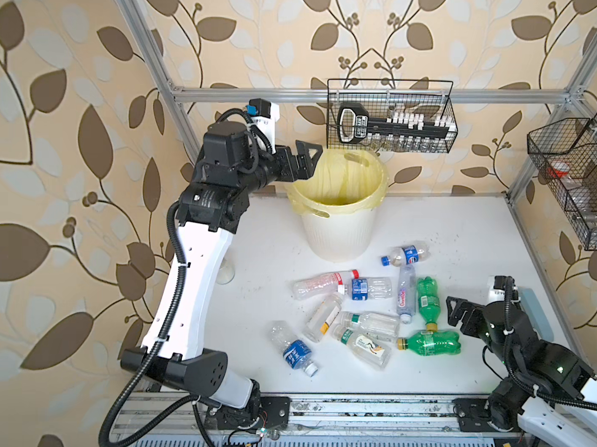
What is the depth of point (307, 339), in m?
0.864
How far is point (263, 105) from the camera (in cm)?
53.1
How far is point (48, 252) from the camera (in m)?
0.576
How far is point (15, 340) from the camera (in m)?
0.522
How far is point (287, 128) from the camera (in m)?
1.032
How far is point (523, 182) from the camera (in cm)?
118.4
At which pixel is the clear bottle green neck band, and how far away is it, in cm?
(381, 327), 87.7 cm
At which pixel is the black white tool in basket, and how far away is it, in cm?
(356, 125), 85.3 cm
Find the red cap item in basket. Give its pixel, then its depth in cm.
(559, 168), 81.7 cm
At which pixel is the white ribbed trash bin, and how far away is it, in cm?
(348, 237), 92.4 cm
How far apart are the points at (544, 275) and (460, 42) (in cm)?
78.1
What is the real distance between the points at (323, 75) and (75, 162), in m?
0.636
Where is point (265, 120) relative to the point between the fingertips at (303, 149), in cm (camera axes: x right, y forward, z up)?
-5.4, -10.0, 2.6
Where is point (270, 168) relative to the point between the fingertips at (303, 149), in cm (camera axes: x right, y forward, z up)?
-4.4, -10.2, -6.0
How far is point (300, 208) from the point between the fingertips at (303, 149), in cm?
23.5
